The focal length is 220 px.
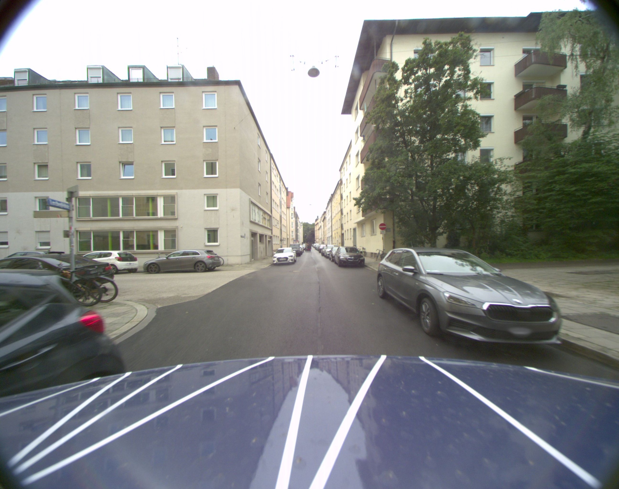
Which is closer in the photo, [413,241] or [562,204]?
[562,204]

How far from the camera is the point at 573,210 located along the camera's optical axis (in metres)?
12.4

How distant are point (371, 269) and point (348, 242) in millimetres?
21863

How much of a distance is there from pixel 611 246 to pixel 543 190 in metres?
7.01

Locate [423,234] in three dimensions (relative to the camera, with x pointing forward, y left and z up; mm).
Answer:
(14308, -7446, 806)

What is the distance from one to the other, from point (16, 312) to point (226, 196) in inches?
680

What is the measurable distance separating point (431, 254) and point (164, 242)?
20150mm

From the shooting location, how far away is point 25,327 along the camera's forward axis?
1.41 m

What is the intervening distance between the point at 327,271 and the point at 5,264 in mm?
12565

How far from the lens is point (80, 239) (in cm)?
1764

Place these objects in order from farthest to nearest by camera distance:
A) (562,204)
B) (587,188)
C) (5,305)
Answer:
(562,204), (587,188), (5,305)

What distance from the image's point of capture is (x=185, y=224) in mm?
18045

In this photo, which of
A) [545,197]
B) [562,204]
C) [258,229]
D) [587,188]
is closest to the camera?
[587,188]

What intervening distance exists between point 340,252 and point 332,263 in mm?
2406

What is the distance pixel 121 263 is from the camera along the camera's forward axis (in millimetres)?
13207

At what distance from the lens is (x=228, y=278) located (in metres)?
10.5

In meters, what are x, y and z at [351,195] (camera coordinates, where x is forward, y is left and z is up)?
(32.83, -6.13, 7.71)

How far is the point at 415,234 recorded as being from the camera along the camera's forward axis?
15534 mm

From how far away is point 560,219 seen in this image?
12914 millimetres

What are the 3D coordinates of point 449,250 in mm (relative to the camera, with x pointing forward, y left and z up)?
(14872, -9485, -260)

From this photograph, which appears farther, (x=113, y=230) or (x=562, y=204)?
(x=113, y=230)

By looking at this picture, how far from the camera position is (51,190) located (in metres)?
17.5

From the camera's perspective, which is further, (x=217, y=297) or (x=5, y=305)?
(x=217, y=297)
